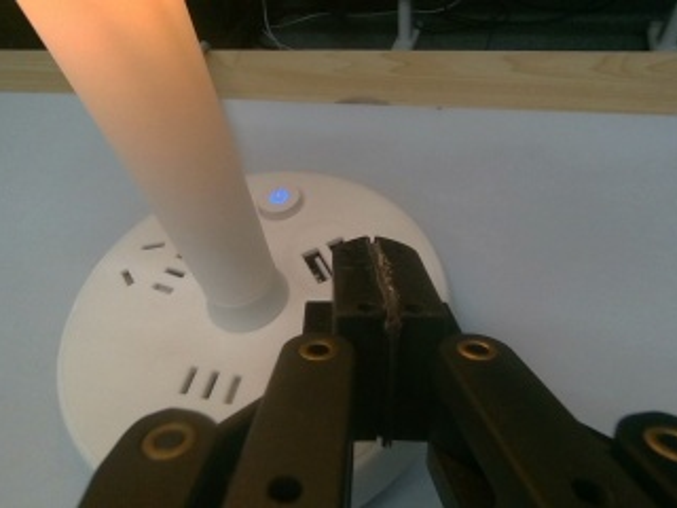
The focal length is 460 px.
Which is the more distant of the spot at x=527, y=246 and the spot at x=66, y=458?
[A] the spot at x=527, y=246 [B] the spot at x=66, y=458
[A]
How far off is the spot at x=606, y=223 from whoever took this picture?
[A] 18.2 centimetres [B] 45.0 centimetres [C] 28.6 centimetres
[A]
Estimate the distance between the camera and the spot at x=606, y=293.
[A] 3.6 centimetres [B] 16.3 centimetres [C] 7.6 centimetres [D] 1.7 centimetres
[B]
